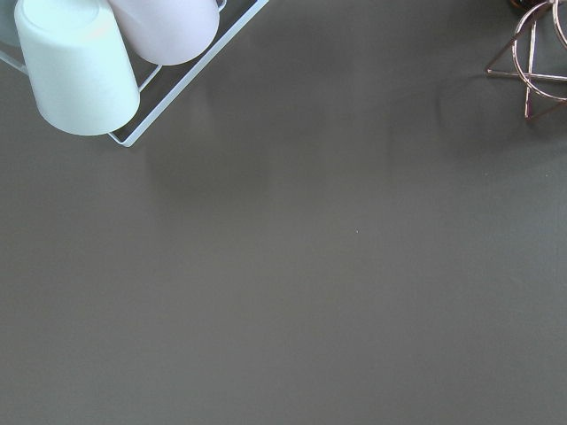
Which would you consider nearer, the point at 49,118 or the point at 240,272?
the point at 49,118

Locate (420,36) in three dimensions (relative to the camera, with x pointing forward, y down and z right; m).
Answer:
(0.391, -0.170, 0.130)

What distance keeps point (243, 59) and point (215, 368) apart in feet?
0.974

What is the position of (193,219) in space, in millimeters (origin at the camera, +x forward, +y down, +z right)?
(395, 4, -87)

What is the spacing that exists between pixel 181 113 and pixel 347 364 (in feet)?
0.938

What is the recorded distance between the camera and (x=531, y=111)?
1.255 ft

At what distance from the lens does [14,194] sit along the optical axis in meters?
0.406

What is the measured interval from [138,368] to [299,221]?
8.16 inches

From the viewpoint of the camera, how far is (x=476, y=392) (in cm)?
37.3

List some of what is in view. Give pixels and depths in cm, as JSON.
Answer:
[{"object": "cup rack", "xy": [152, 117], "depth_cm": 40.2}, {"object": "basket", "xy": [537, 63], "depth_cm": 38.4}]

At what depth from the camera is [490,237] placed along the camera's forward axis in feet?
1.243

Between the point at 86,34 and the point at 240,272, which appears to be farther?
the point at 240,272

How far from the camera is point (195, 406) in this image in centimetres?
38.6

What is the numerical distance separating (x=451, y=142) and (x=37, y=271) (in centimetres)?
41.6

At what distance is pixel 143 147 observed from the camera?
1.317ft

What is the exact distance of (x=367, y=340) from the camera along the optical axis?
0.381m

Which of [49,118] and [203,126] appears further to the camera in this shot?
[203,126]

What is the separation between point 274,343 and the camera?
38.5 cm
